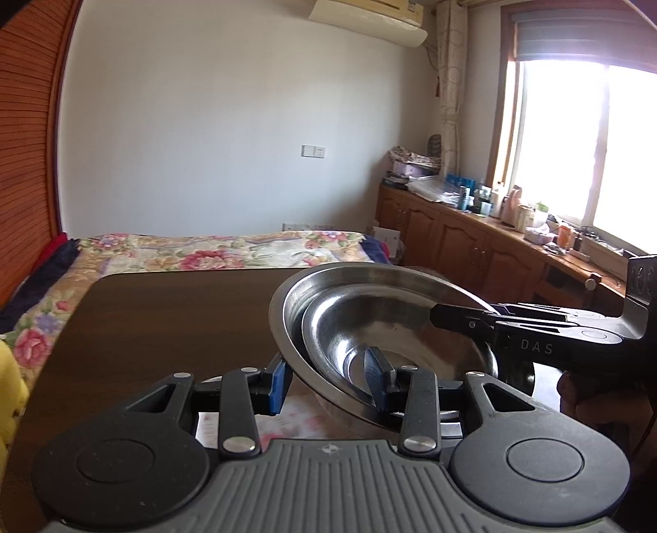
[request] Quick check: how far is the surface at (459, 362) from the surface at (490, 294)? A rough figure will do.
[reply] Around 1.4 m
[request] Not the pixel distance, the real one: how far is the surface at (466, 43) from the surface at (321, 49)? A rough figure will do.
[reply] Around 1.1 m
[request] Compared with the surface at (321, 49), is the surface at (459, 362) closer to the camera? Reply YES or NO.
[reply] YES
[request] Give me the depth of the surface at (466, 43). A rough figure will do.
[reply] Around 1.6 m
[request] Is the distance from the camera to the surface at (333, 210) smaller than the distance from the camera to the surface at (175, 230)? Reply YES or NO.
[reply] NO
